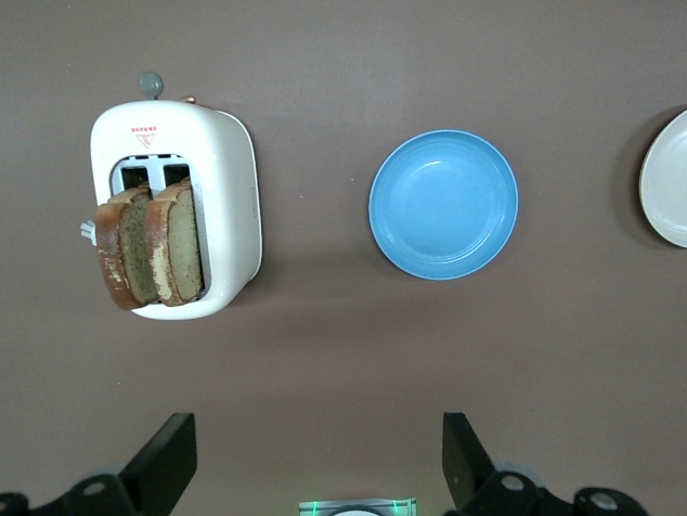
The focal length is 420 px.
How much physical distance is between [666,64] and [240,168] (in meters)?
0.554

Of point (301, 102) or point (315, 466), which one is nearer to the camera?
point (301, 102)

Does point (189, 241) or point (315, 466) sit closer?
point (189, 241)

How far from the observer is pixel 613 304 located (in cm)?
60.9

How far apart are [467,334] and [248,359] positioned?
1.077 ft

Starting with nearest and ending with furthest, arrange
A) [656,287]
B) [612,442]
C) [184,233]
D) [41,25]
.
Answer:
[184,233]
[41,25]
[656,287]
[612,442]

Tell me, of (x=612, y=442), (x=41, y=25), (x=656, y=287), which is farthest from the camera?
(x=612, y=442)

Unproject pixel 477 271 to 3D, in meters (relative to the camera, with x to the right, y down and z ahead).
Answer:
(0.191, 0.020, 0.598)

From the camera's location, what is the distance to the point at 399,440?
661 millimetres

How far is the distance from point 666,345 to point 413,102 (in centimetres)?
52.6

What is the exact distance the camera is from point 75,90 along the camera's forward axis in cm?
54.0

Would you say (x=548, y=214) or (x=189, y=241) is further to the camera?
(x=548, y=214)

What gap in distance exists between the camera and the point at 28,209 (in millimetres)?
576

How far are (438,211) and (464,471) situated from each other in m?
0.479

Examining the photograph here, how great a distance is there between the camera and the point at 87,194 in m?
0.571

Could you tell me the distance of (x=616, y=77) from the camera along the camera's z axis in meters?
0.537

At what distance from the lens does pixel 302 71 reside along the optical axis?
21.09 inches

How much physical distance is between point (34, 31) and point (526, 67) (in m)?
0.619

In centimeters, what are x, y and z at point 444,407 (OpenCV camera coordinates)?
(15.8, 23.2, 64.7)

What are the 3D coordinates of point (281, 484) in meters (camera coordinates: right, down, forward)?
(-0.102, 0.370, 0.680)

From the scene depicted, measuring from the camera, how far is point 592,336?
0.621 meters

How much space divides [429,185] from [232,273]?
28.5cm

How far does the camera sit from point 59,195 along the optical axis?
22.49 inches
